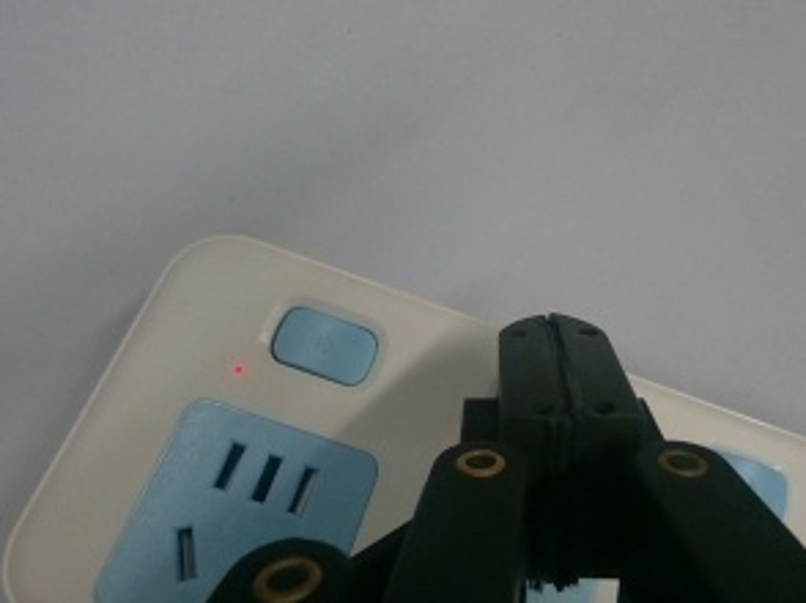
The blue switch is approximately 1.2 cm in width.
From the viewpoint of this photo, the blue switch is 10.9 cm away.
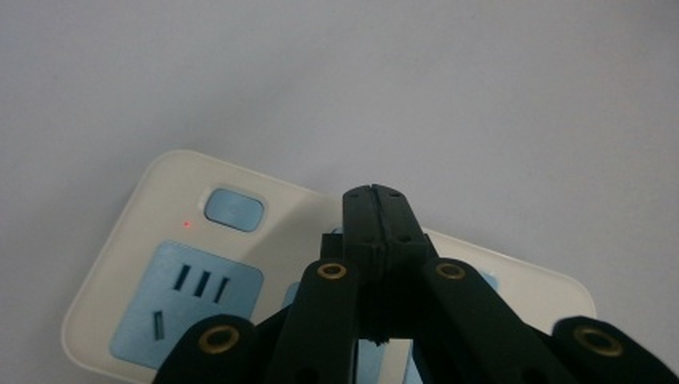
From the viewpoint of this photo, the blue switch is 11.6 cm away.
